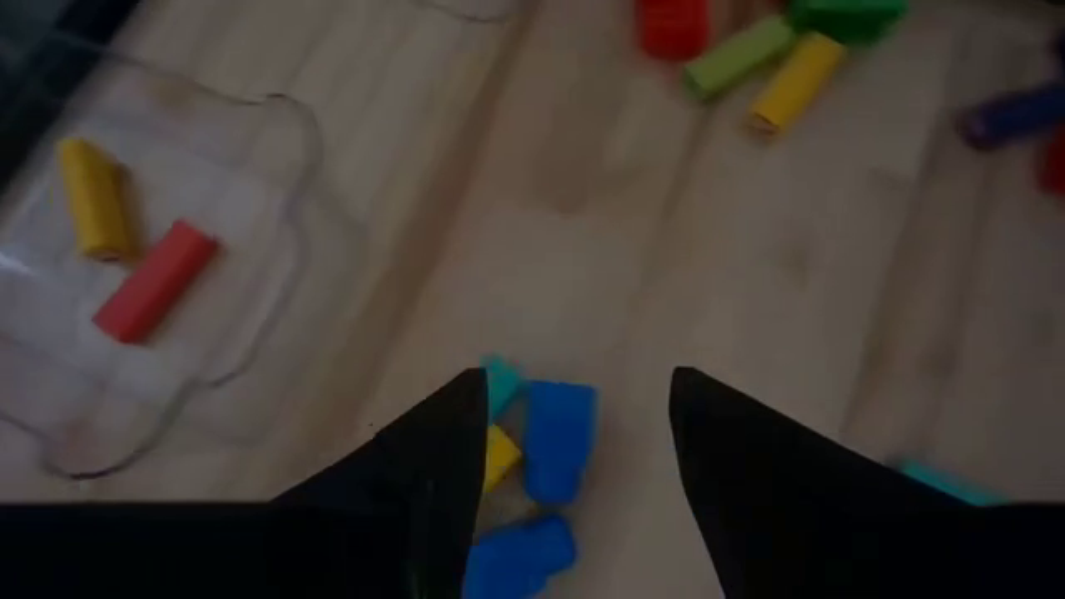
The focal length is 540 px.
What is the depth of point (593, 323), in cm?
31.1
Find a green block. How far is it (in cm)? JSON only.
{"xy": [716, 72], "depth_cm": 33.4}
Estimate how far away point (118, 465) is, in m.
0.295
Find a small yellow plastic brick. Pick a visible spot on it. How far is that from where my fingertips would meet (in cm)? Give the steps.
Where the fingertips would meet: pixel (586, 398), depth: about 11.0 cm
Small yellow plastic brick: pixel (807, 69), depth: about 33.1 cm
Ahead = object depth - fingertip depth = 33.1 - 11.0 = 22.1 cm
Right of the fingertips: about 15.7 cm
Down from the fingertips: about -16.5 cm
Straight-line distance = sqrt(ahead^2 + right^2 + down^2) = sqrt(22.1^2 + 15.7^2 + (-16.5)^2) = 31.7 cm
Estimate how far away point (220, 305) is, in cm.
31.7
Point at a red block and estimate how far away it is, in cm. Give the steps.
Location: (130, 315)
Edge pixels: (112, 336), (201, 233)
Apparent size = sqrt((201 - 112)^2 + (336 - 233)^2) = 136 px
Real size: about 7.3 cm
Distance from the camera = focal length * real size / apparent size = 540 * 7.3 / 136 = 29.0 cm
